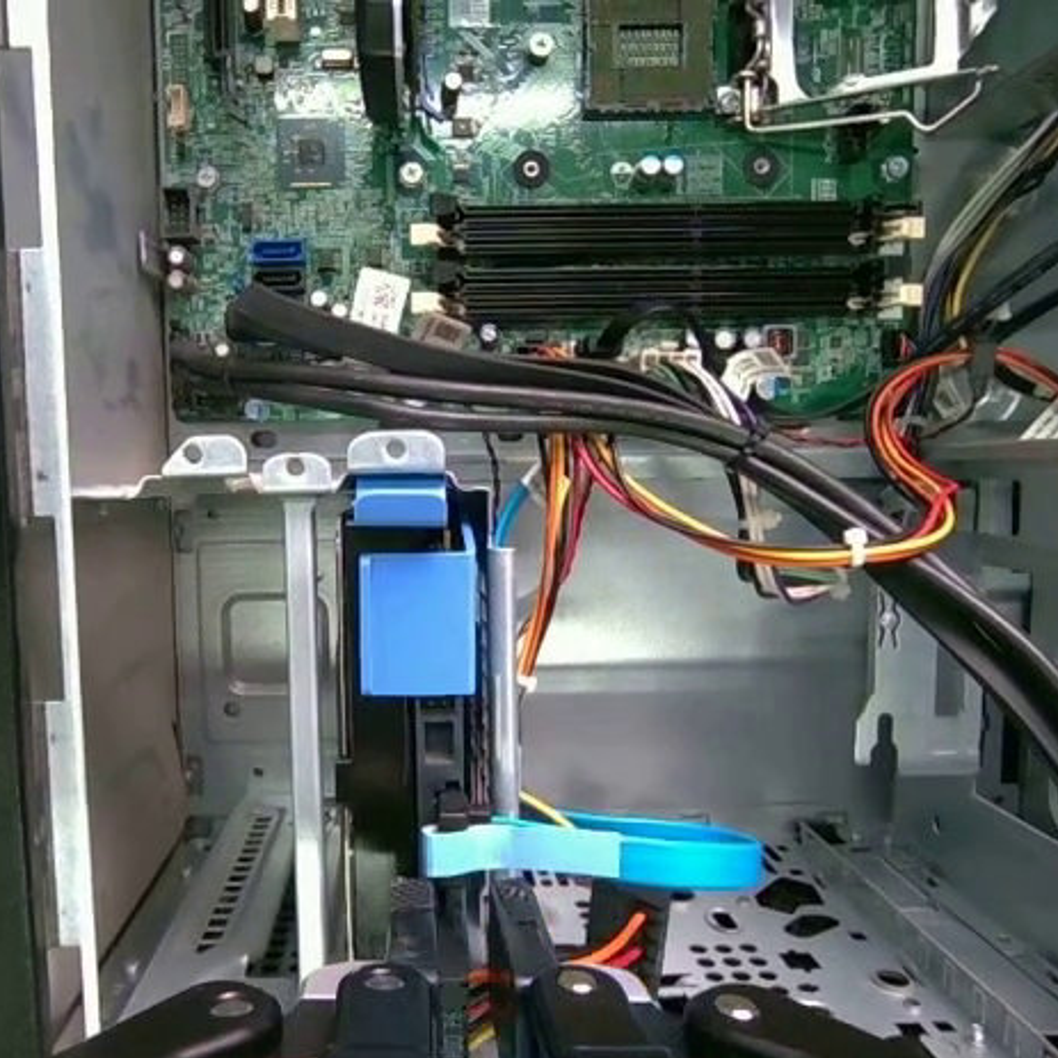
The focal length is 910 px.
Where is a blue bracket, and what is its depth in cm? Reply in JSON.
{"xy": [608, 846], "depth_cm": 15.9}
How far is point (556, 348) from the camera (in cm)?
28.2
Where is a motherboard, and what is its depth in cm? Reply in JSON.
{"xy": [513, 170], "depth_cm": 29.1}
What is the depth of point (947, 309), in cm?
28.6
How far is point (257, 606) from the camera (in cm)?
32.2
